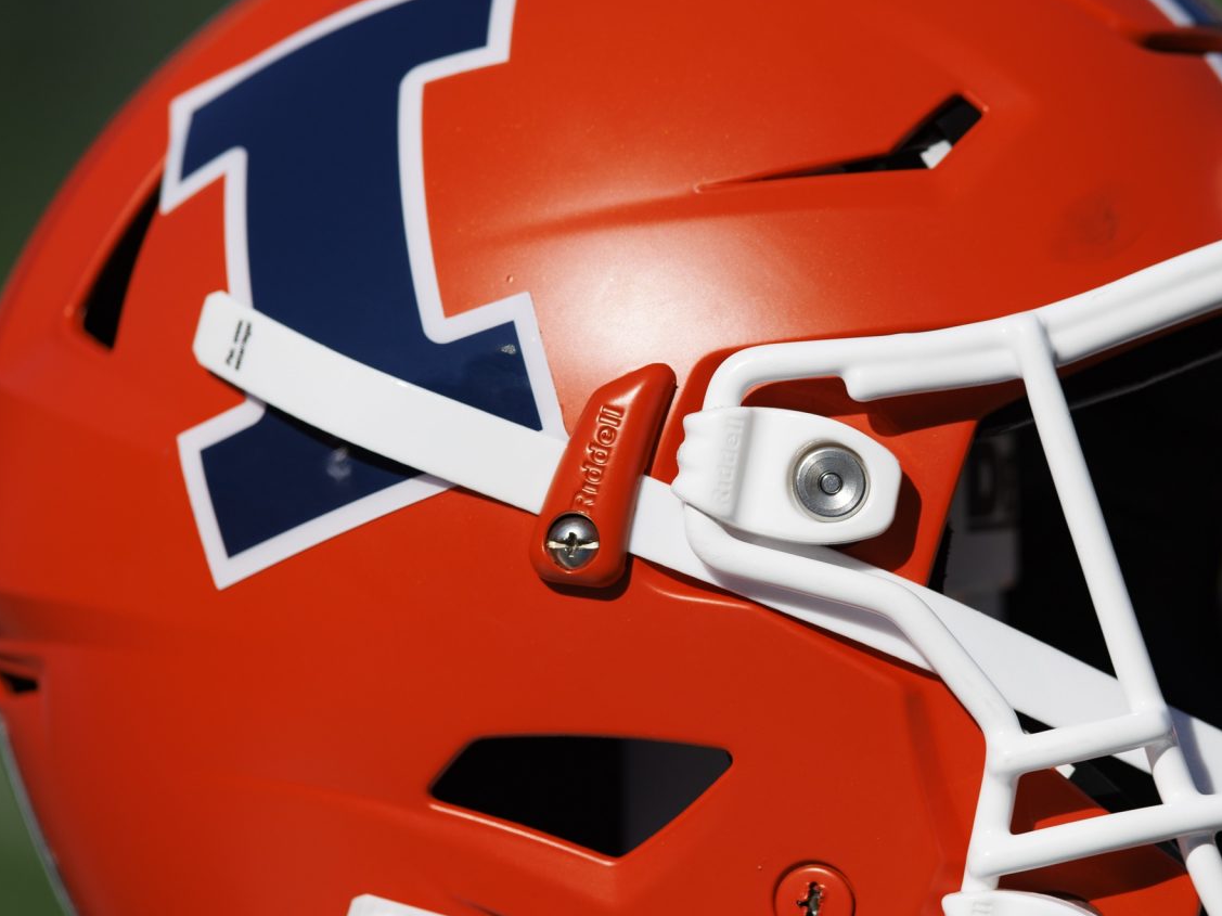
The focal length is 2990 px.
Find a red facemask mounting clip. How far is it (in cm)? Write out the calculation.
Location: (602, 480)
Endpoints: (558, 584), (648, 366)
Apparent size = sqrt((648 - 558)**2 + (584 - 366)**2) = 236 px
Real size ~ 4.4 cm
Distance from the camera = focal length * real size / apparent size = 2990 * 4.4 / 236 = 55.7 cm
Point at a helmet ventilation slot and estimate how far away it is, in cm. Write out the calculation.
Location: (581, 784)
Endpoints: (434, 784), (710, 786)
Apparent size = sqrt((710 - 434)**2 + (786 - 784)**2) = 276 px
Real size ~ 5.6 cm
Distance from the camera = focal length * real size / apparent size = 2990 * 5.6 / 276 = 60.7 cm
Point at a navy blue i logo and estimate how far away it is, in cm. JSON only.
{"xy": [346, 256], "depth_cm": 57.7}
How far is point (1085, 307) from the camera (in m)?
0.557
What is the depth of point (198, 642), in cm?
58.6
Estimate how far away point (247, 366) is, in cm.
57.9
